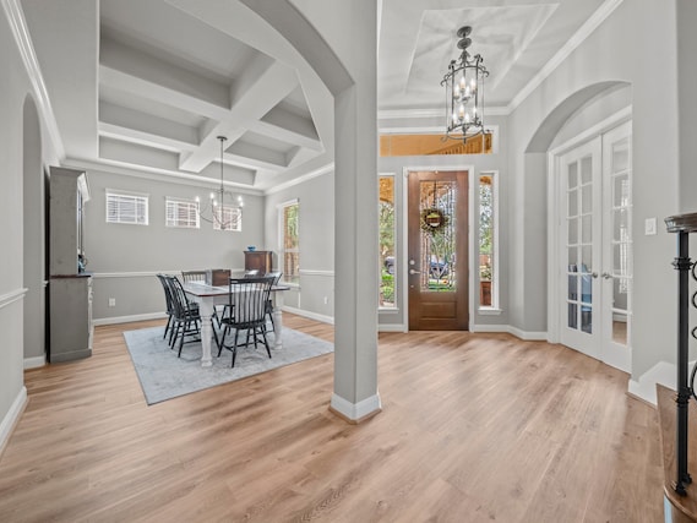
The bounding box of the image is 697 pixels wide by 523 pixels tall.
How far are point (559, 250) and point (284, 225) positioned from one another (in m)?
4.99

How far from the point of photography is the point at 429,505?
1378 mm

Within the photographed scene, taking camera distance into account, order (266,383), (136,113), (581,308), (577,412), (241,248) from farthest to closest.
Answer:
1. (241,248)
2. (136,113)
3. (581,308)
4. (266,383)
5. (577,412)

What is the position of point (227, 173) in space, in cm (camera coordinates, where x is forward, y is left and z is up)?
(641, 251, 182)

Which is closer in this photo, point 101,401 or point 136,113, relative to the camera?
point 101,401

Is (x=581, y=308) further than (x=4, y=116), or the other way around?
(x=581, y=308)

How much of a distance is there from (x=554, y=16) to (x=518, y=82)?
1031 mm

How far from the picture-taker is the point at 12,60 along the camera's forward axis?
212 centimetres

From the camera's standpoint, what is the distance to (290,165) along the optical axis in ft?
19.8

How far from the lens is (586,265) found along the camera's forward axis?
136 inches

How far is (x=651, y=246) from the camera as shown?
2.31m

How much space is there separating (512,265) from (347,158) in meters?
3.20

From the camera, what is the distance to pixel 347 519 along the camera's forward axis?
130cm

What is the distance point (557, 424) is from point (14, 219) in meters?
3.93

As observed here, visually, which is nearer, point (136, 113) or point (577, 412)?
point (577, 412)

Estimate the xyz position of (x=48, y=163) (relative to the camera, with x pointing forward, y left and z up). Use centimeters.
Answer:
(355, 342, 112)

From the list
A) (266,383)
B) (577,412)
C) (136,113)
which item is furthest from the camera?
(136,113)

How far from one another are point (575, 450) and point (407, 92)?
13.4ft

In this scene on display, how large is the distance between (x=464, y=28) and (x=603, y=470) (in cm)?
363

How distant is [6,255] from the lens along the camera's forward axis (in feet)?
6.62

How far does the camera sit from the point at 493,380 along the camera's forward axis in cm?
273

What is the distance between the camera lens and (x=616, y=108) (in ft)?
9.69

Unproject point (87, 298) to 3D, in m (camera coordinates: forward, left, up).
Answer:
(3.48, 2.92, -0.41)
